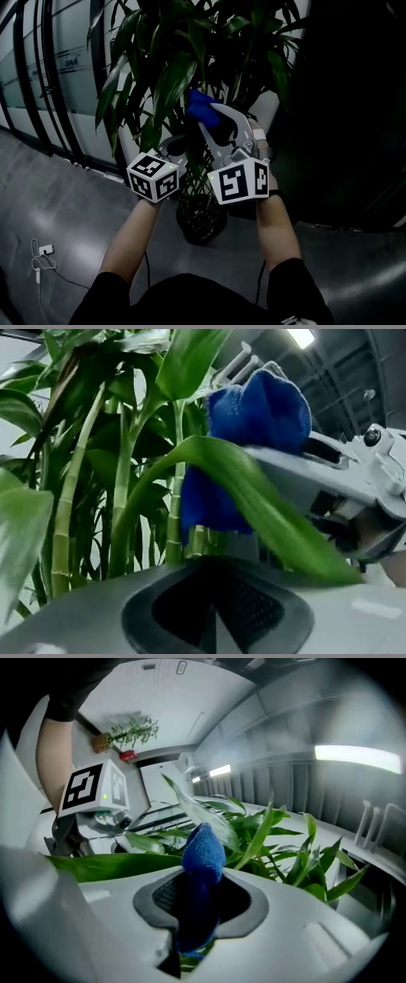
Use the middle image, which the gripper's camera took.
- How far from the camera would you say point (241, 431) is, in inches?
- 3.9 in.
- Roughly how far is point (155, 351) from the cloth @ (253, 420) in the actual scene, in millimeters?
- That's roughly 177 mm.
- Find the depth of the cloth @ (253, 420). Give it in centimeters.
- The depth is 9.1 cm.
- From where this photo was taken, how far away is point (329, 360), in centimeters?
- Maybe 126.7 cm.
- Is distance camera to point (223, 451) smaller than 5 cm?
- no
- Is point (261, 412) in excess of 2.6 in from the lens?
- yes
